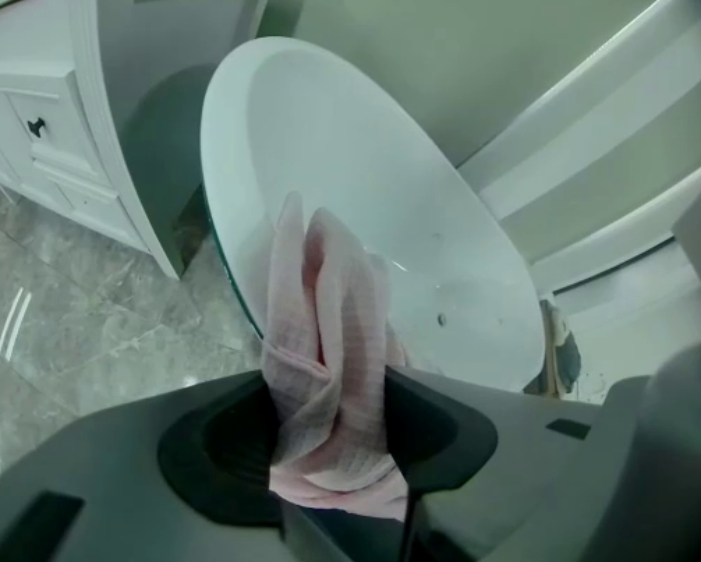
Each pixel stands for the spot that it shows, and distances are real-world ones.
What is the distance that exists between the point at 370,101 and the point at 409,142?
0.561ft

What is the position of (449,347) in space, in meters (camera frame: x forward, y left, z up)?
(1.020, -0.504, -0.340)

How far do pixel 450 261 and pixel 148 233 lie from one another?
3.646 feet

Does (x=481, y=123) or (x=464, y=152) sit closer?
(x=481, y=123)

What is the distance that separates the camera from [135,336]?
47.7 centimetres

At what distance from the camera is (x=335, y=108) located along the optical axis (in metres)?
0.359

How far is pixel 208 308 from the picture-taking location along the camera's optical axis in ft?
2.088

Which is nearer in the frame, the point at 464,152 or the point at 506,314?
the point at 464,152

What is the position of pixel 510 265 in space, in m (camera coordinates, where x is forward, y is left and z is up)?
(0.908, -0.775, 0.064)

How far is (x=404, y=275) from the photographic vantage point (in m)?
0.988

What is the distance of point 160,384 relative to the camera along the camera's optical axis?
0.496m

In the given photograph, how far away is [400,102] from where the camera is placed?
23.69 inches

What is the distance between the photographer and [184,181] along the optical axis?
42.8 centimetres

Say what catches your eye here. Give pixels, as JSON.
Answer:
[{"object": "pink cloth", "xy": [328, 333]}]

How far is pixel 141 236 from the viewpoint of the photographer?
353 mm

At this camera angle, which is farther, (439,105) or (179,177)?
(439,105)

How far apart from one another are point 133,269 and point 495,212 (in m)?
1.407

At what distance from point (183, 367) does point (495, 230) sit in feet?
4.146
